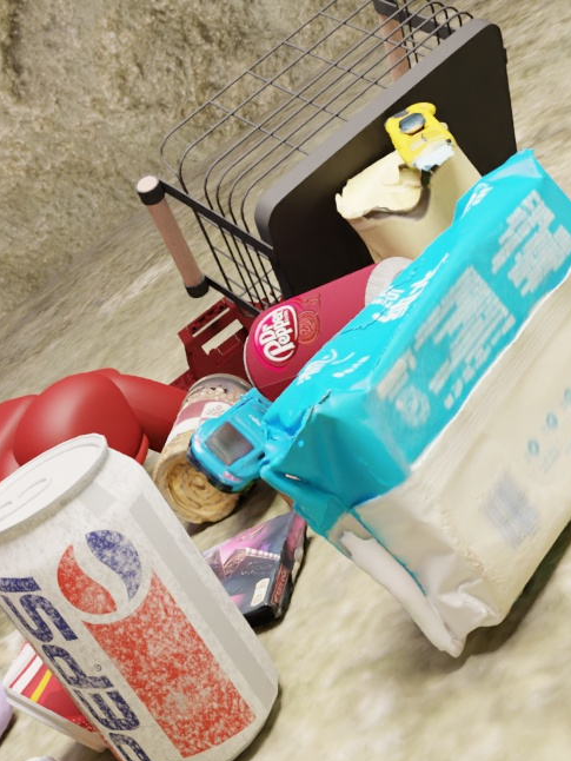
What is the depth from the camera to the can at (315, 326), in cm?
59.2
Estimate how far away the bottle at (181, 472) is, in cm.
70.3
